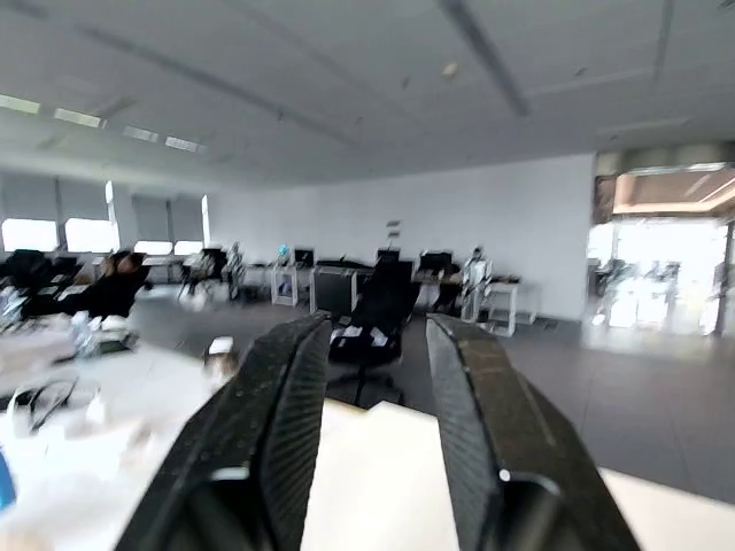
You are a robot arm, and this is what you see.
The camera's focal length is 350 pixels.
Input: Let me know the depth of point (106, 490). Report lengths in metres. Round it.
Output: Maybe 0.53 m.
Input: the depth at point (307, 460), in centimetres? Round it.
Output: Roughly 7 cm.
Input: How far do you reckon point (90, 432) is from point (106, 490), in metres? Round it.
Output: My estimate is 0.16 m.
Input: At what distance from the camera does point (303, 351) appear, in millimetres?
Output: I'd say 72 mm.
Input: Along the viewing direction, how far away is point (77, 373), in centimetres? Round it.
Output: 99 cm or so.
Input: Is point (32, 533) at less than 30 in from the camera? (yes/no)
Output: Yes.
